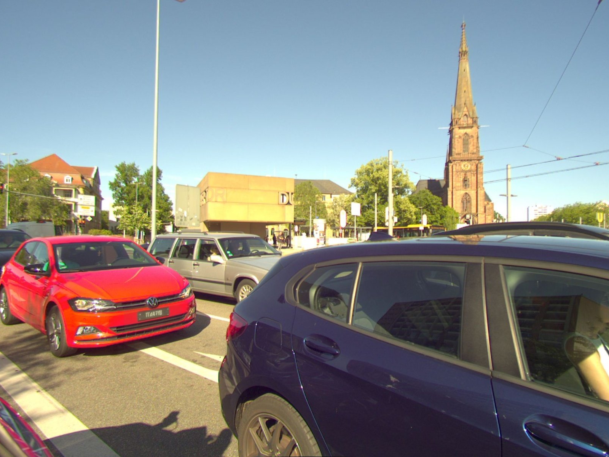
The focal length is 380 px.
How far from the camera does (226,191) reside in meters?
38.4

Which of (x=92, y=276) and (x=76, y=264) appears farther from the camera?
(x=76, y=264)

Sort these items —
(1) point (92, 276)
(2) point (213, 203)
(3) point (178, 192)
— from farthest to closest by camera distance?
(2) point (213, 203)
(3) point (178, 192)
(1) point (92, 276)

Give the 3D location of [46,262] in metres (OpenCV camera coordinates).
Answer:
(-3.90, 0.50, 5.78)

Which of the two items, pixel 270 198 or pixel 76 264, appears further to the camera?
pixel 270 198

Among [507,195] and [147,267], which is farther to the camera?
[507,195]

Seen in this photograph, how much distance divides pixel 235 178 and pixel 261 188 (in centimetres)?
288

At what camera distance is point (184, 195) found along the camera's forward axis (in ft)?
49.5

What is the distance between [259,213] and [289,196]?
384cm

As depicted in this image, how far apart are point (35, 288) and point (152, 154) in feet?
41.1

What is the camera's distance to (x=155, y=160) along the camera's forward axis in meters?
16.6

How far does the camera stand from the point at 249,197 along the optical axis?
39339 millimetres

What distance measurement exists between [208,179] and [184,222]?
2373cm

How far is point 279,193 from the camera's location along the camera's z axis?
133 feet

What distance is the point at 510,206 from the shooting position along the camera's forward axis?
29.9 metres

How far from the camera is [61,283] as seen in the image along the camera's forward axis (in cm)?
464

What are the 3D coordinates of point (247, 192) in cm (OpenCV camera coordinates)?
(-593, -360, 3926)

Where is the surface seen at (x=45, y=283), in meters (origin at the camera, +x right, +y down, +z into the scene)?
(-3.27, 0.68, 4.85)

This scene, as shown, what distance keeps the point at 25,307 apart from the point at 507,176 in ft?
106

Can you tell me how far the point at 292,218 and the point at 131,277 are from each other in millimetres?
35987

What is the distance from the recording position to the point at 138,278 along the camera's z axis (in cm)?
499

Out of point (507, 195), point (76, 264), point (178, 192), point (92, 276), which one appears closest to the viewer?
point (92, 276)

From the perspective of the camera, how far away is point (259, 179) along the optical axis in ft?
130
